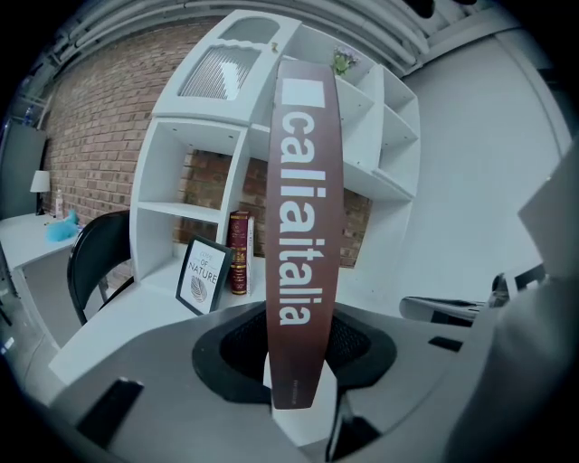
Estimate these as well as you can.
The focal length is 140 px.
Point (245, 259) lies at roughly 41.4 centimetres from the camera.
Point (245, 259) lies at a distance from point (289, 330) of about 37.5 centimetres.
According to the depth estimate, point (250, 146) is 42.1 centimetres from the camera.
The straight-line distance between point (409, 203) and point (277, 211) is 71.0 centimetres.
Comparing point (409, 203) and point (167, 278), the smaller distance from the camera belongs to point (167, 278).
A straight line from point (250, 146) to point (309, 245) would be 49.3 centimetres long.
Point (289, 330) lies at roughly 6.8 centimetres from the camera.
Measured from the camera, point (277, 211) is 6.2 centimetres away.
